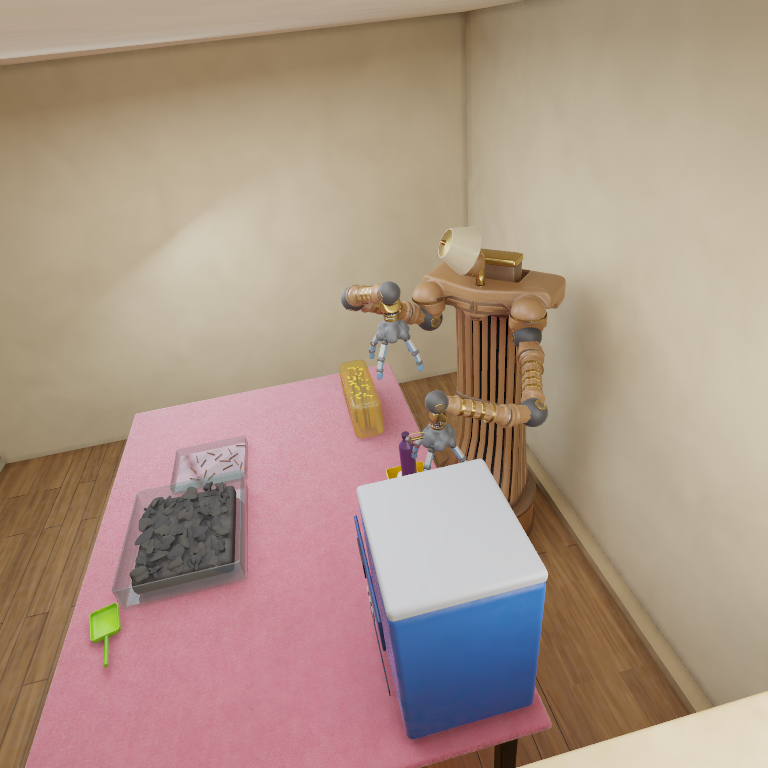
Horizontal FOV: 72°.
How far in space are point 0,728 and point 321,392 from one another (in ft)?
7.215

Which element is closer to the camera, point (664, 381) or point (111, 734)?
point (111, 734)

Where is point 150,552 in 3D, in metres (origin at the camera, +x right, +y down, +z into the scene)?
(-0.943, 0.680, 2.137)

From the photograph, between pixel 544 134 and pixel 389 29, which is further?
pixel 389 29

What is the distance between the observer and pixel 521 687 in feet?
4.991

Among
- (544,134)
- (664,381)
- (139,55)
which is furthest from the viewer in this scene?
(139,55)

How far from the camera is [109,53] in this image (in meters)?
2.941

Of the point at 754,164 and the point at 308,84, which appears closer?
the point at 754,164

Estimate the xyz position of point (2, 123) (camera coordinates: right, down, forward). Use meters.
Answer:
(-2.165, -1.478, 3.002)

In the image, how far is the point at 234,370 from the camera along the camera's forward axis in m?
4.121

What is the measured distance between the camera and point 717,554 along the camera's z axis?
6.443ft

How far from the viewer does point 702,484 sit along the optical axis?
6.455 ft

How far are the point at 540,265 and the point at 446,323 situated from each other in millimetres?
1460

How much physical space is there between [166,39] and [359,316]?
229.8 centimetres

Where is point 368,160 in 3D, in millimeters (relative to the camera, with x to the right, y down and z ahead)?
(-103, -1488, 3524)

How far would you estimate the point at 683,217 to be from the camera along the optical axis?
5.883ft

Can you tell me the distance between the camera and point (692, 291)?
1821 mm

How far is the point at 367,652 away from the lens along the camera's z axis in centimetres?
180.0

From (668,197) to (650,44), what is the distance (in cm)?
50.7

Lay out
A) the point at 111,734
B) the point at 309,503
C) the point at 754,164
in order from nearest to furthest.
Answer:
the point at 754,164, the point at 111,734, the point at 309,503

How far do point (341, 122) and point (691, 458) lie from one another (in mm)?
2779

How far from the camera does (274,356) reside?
162.64 inches

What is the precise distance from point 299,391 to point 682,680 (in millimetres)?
2360
